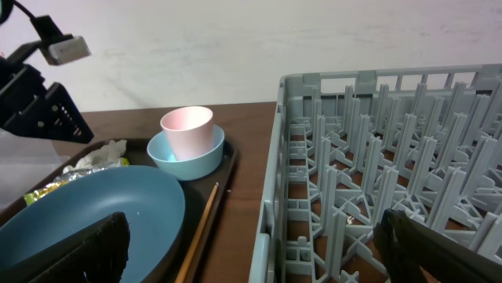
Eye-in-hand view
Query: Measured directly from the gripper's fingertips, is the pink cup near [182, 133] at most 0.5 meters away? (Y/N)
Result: Y
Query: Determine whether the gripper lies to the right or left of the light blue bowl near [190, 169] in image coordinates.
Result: right
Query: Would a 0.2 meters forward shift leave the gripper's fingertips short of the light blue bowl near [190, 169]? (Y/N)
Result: Y
